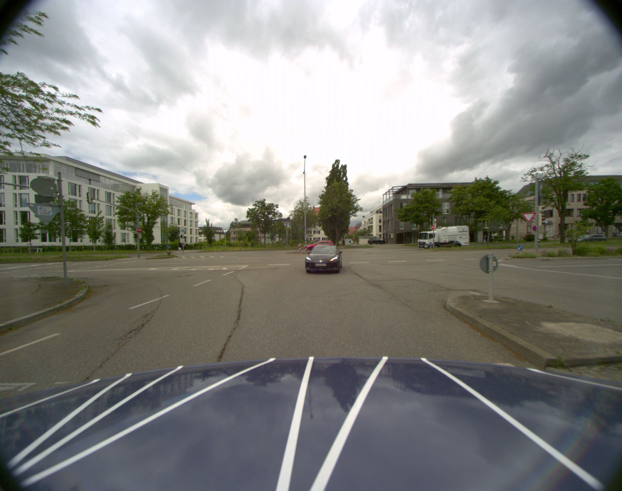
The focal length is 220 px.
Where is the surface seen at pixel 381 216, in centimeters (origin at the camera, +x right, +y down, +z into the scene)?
(2139, -981, 6732)

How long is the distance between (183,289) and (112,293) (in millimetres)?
2438

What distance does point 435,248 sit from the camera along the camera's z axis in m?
25.3

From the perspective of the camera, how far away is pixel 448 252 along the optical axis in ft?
68.2

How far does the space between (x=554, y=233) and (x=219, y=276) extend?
66823 mm

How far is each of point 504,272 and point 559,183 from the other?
3163cm

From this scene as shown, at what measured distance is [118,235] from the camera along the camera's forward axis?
5972cm

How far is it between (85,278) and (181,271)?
4.87m

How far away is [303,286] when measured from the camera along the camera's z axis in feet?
28.4

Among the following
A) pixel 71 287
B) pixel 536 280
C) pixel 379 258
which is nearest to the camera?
pixel 536 280

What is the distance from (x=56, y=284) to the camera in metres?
9.84

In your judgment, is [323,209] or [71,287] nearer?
[71,287]

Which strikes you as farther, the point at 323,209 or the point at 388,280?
the point at 323,209

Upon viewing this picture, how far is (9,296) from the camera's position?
23.4 feet

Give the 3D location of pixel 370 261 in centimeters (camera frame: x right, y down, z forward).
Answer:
(417, 98, 1561)

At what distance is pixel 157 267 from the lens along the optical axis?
1680 centimetres

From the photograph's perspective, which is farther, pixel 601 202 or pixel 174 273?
pixel 601 202

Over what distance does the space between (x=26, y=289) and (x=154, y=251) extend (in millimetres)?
34350

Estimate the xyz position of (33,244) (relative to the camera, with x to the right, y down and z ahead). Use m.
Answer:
(-45.60, -0.55, 35.79)

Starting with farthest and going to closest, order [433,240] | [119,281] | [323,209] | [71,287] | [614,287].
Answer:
1. [323,209]
2. [433,240]
3. [119,281]
4. [71,287]
5. [614,287]

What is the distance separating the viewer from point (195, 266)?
16.9 metres

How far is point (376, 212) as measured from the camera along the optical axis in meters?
67.2

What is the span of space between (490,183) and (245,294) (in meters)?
46.1
